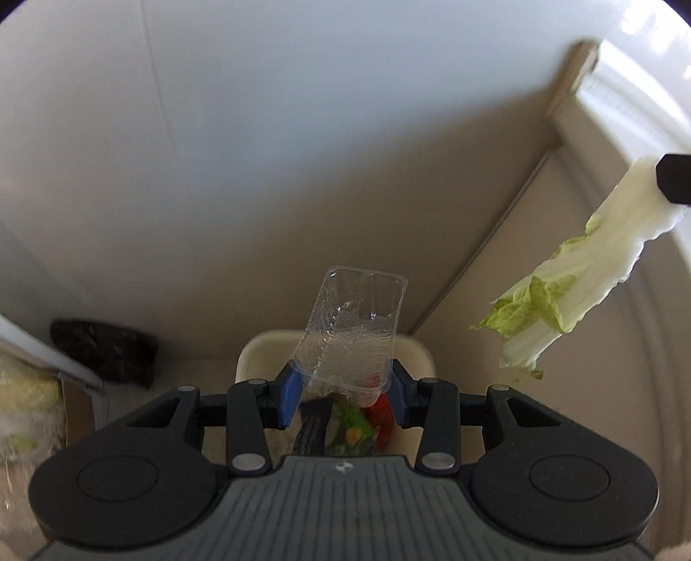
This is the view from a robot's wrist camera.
Of the spot at (546, 152) and the spot at (309, 297), the one sitting further away is the spot at (309, 297).
Of the spot at (155, 332) and the spot at (574, 74), the one sitting further away is the spot at (155, 332).
Of the spot at (189, 107) and the spot at (270, 308), the one sitting further away is the spot at (270, 308).
